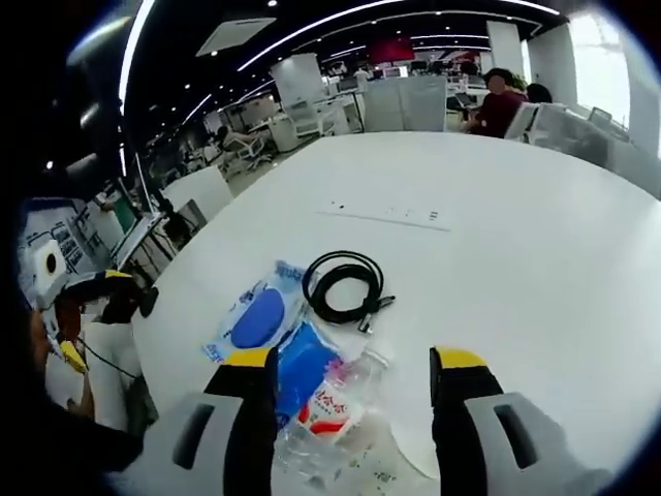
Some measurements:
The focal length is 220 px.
**If I'm looking through this camera, how far away is the surface at column 507, row 271 (centimetres)? Digits only.**
26.6

**Which one is closer to the lens, the surface at column 354, row 101 or the surface at column 307, row 83, in this image?**
surface at column 354, row 101

**Please report the distance between the lens and the surface at column 455, row 96. Report lengths in centimetres. Digits only.**
178.8

**What is the true 3D distance from the surface at column 307, row 83 to the surface at column 507, row 271 (centimetres)? Digits only.**
529.3

**Which object has the greater depth, the surface at column 290, row 290 or the surface at column 493, row 174?**
surface at column 493, row 174

**Determine the distance from the surface at column 365, row 133 to the surface at column 354, row 101. Report lengths in centimetres. Digits only.**
304.4

**How far into the scene is the surface at column 365, row 133, counting from the camera (centimetres)? Digits only.**
92.8

